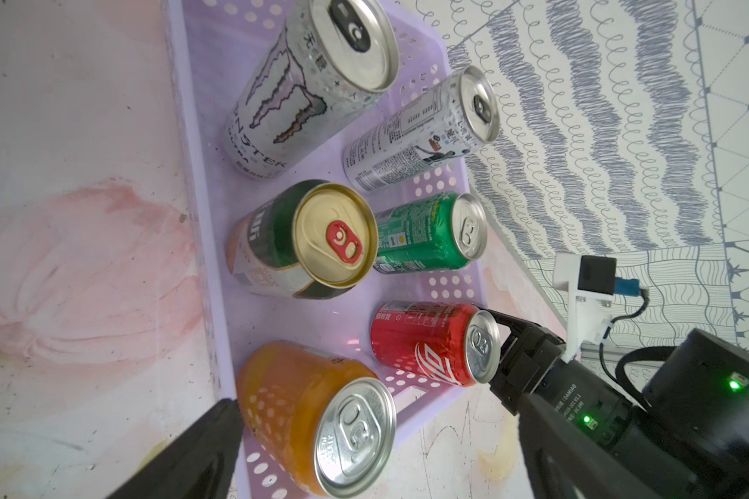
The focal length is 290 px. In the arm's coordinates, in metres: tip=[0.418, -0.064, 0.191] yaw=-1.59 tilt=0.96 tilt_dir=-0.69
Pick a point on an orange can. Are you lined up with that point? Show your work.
Orange can: at (316, 404)
Spot straight below the gripper: (230, 362)
Gap right in the image ≈ 0.016 m
Gap up in the image ≈ -0.012 m
Image right, in the arm's axes = (cos(yaw), sin(yaw)) = (cos(-1.59), sin(-1.59)) = (-0.019, -1.000)
Image up, in the arm's axes = (-sin(yaw), cos(yaw)) = (1.000, -0.019)
Move = gap right * image right + gap up * image up = 0.016 * (-0.019, -1.000) + (-0.012) * (1.000, -0.019) = (-0.012, -0.016) m
Goal = tip + move = (0.418, -0.064) + (-0.012, -0.016) = (0.406, -0.080) m
Length of the move = sqrt((-0.012)^2 + (-0.016)^2) = 0.02000 m
Lined up (within 0.02 m)? 0.02000 >= 0.02, so no
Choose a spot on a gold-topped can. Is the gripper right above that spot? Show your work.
Gold-topped can: at (302, 246)
Spot straight below the gripper: (230, 362)
Gap right in the image ≈ -0.003 m
Gap up in the image ≈ 0.062 m
Image right, in the arm's axes = (cos(yaw), sin(yaw)) = (cos(-1.59), sin(-1.59)) = (-0.019, -1.000)
Image up, in the arm's axes = (-sin(yaw), cos(yaw)) = (1.000, -0.019)
Move = gap right * image right + gap up * image up = -0.003 * (-0.019, -1.000) + 0.062 * (1.000, -0.019) = (0.062, 0.002) m
Goal = tip + move = (0.418, -0.064) + (0.062, 0.002) = (0.480, -0.062) m
Length of the move = sqrt(0.062^2 + 0.002^2) = 0.062 m
Lined up (within 0.02 m)? 0.062 >= 0.02, so no
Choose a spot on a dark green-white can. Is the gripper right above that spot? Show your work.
Dark green-white can: at (434, 230)
Spot straight below the gripper: (230, 362)
Gap right in the image ≈ 0.118 m
Gap up in the image ≈ 0.096 m
Image right, in the arm's axes = (cos(yaw), sin(yaw)) = (cos(-1.59), sin(-1.59)) = (-0.019, -1.000)
Image up, in the arm's axes = (-sin(yaw), cos(yaw)) = (1.000, -0.019)
Move = gap right * image right + gap up * image up = 0.118 * (-0.019, -1.000) + 0.096 * (1.000, -0.019) = (0.094, -0.120) m
Goal = tip + move = (0.418, -0.064) + (0.094, -0.120) = (0.512, -0.184) m
Length of the move = sqrt(0.094^2 + (-0.120)^2) = 0.152 m
Lined up (within 0.02 m)? 0.152 >= 0.02, so no
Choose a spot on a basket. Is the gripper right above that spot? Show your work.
Basket: at (222, 32)
Spot straight below the gripper: (230, 362)
Gap right in the image ≈ -0.036 m
Gap up in the image ≈ 0.248 m
Image right, in the arm's axes = (cos(yaw), sin(yaw)) = (cos(-1.59), sin(-1.59)) = (-0.019, -1.000)
Image up, in the arm's axes = (-sin(yaw), cos(yaw)) = (1.000, -0.019)
Move = gap right * image right + gap up * image up = -0.036 * (-0.019, -1.000) + 0.248 * (1.000, -0.019) = (0.249, 0.031) m
Goal = tip + move = (0.418, -0.064) + (0.249, 0.031) = (0.667, -0.033) m
Length of the move = sqrt(0.249^2 + 0.031^2) = 0.251 m
Lined up (within 0.02 m)? 0.251 >= 0.02, so no
